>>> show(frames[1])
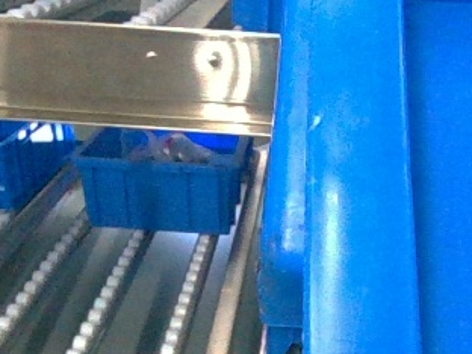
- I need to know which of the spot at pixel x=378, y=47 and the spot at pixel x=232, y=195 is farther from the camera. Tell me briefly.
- Probably the spot at pixel x=232, y=195.
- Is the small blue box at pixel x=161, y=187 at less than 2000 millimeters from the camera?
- Yes.
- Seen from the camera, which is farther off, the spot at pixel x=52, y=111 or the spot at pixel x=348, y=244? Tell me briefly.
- It would be the spot at pixel x=52, y=111.
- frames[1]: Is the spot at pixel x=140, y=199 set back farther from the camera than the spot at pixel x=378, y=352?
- Yes.
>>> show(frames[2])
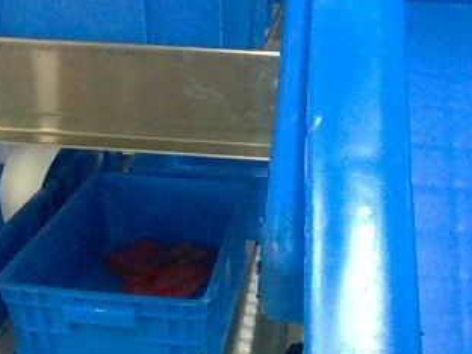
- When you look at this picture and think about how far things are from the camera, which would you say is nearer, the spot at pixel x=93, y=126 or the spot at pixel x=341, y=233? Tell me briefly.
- The spot at pixel x=341, y=233.
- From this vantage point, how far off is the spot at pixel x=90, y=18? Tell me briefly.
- Maybe 554 millimeters.
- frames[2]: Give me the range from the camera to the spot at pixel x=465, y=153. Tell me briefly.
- Somewhere near 271 millimeters.
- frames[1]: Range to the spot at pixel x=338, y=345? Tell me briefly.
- Depth: 74 millimeters.
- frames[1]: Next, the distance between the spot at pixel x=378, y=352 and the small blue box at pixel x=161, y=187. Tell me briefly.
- I get 1222 millimeters.
